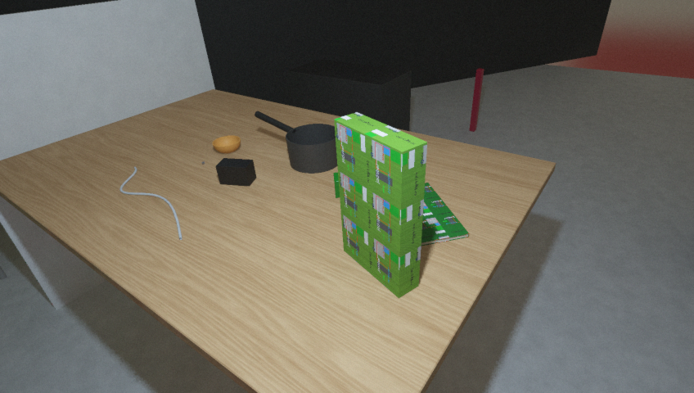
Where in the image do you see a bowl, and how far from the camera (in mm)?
(225, 142), 1406 mm

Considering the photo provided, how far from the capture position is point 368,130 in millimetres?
673

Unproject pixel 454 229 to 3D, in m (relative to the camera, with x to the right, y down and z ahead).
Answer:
(0.251, 0.077, 0.922)

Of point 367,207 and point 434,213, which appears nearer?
point 367,207

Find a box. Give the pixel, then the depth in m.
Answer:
(236, 172), 1.147 m

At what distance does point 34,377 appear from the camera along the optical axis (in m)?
1.444

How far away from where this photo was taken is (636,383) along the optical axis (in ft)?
4.281

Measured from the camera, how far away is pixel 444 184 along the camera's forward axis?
1115 mm

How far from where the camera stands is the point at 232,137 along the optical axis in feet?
4.610

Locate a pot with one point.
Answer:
(308, 154)

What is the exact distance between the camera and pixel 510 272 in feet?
5.811

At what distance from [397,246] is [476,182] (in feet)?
1.691

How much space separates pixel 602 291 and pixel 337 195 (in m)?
1.294

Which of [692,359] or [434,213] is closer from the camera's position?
[434,213]

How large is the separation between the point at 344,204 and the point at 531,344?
1074 mm

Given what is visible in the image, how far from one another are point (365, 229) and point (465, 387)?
87.1 centimetres

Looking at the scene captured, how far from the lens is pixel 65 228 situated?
1030mm

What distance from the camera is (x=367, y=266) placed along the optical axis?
823 mm

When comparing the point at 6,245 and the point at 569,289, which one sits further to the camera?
the point at 6,245

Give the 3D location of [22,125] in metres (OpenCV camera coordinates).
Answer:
(-1.183, -0.258, 1.442)
